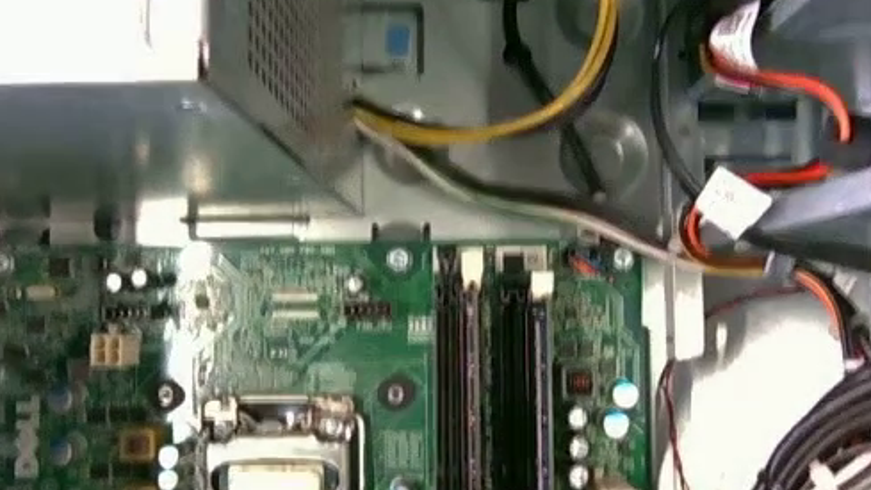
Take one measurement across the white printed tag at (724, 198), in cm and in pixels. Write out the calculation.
True span: about 1.3 cm
Edge pixels: (706, 186), (756, 220)
Span in the image = sqrt((756 - 706)^2 + (220 - 186)^2) = 60 px
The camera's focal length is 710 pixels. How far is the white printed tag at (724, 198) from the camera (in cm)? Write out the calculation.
Depth = focal length * true span / span in the image = 710 * 1.3 / 60 = 15.4 cm
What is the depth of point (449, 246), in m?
0.228
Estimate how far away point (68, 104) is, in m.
0.102
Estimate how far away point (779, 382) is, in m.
0.242
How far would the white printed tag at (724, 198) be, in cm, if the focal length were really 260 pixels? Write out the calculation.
Depth = focal length * true span / span in the image = 260 * 1.3 / 60 = 5.6 cm
